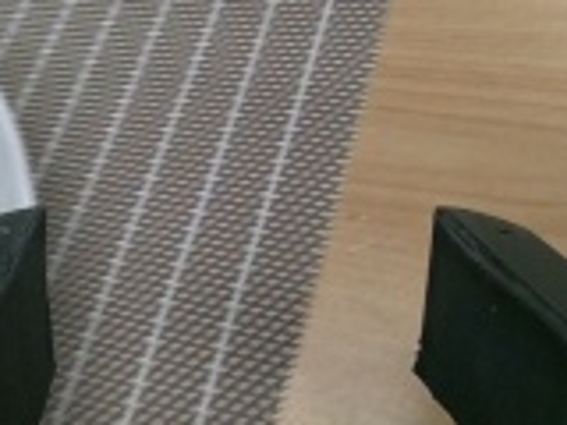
How far away from the viewer does the surface at column 522, row 249 sit, in millimeters?
91 millimeters.
Which is at a greater distance from the camera, the surface at column 178, row 306 or the surface at column 324, row 69?
The surface at column 324, row 69.
What is the distance between the camera and the surface at column 264, row 249, in millimeters?
144 millimeters.
